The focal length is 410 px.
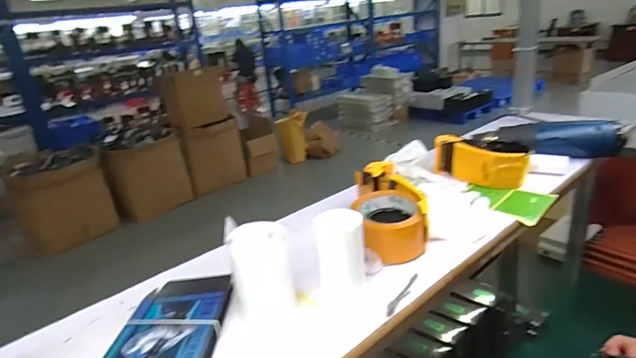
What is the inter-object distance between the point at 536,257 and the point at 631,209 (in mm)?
310

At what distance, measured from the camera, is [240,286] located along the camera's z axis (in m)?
0.465

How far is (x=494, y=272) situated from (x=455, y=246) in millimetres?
797

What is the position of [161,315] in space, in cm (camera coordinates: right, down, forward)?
(-18.1, 15.8, 47.5)

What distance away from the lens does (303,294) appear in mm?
492

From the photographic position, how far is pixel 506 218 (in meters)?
0.633

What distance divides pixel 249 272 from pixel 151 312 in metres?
0.131

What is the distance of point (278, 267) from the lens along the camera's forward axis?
473 mm

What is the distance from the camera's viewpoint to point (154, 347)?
431 millimetres

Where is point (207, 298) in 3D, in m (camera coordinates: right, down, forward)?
(-0.134, 0.143, 0.495)

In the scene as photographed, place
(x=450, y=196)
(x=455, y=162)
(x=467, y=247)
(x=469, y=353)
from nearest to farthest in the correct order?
(x=467, y=247)
(x=450, y=196)
(x=455, y=162)
(x=469, y=353)

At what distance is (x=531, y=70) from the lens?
1.079m

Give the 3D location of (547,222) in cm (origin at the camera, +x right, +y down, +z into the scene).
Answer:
(80.7, 15.1, 144.3)

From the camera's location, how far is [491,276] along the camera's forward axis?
1273 millimetres

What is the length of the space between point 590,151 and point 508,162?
0.648 ft

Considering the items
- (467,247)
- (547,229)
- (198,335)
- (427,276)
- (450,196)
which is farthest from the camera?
(547,229)

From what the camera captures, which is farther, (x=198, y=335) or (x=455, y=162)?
(x=455, y=162)

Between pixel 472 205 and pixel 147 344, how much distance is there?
1.654 ft

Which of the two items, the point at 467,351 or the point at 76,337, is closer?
the point at 76,337

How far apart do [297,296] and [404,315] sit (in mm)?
126

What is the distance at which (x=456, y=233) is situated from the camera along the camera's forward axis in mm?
615

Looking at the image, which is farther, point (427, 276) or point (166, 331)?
point (427, 276)

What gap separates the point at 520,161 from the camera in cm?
70.7
